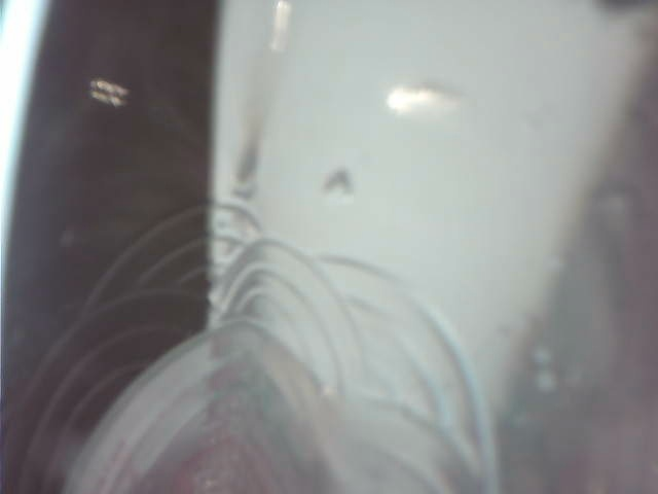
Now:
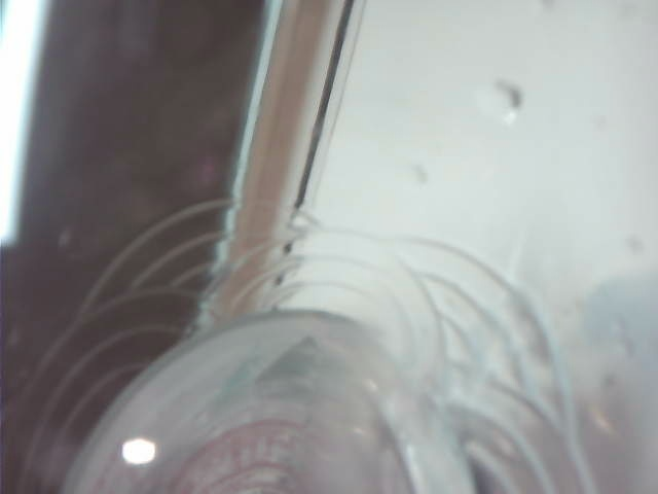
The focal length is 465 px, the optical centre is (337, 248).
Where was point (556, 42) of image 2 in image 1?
out of view
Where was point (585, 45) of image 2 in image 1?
out of view
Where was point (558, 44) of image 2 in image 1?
out of view
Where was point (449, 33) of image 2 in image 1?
out of view
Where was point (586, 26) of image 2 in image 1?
out of view
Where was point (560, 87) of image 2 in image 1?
out of view
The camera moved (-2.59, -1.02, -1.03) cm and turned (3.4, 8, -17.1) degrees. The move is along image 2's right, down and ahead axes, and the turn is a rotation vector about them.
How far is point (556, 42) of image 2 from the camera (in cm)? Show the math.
Match in image 1: out of view, so can't triangulate
Depth by eye ~ 19.5 cm
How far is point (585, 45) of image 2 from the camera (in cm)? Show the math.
Match in image 1: out of view, so can't triangulate
Depth by eye ~ 18.3 cm
